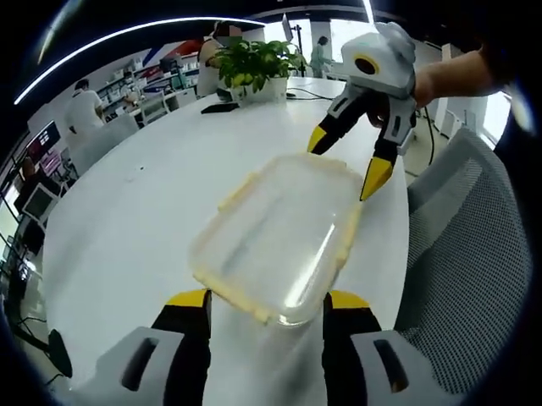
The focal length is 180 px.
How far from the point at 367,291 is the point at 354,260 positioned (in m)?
0.041

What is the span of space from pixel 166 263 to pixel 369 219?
27.8cm

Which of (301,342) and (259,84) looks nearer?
(301,342)

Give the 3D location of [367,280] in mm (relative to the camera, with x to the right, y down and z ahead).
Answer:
(108, 78, 164)

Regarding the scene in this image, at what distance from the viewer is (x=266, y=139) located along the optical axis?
398mm

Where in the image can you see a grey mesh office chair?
(461, 254)

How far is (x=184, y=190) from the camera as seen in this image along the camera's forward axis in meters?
0.295

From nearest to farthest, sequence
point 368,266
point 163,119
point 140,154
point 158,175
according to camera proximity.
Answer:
point 368,266 → point 158,175 → point 140,154 → point 163,119

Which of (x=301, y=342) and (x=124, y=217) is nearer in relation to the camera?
(x=301, y=342)

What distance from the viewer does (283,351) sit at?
126 mm

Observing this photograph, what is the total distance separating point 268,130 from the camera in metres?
0.439

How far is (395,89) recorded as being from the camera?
0.113 meters

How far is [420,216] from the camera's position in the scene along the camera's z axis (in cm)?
21.9

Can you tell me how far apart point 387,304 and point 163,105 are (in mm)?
3509

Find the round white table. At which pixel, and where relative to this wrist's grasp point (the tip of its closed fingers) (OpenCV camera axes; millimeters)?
(127,220), offset (-261, -30, 135)

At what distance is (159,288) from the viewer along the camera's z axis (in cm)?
17.3

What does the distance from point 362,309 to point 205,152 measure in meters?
0.414

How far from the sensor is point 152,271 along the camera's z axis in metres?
0.188

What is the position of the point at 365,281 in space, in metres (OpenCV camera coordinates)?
(0.106, 0.079, 0.164)

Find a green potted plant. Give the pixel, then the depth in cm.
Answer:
(254, 68), 54.2 cm
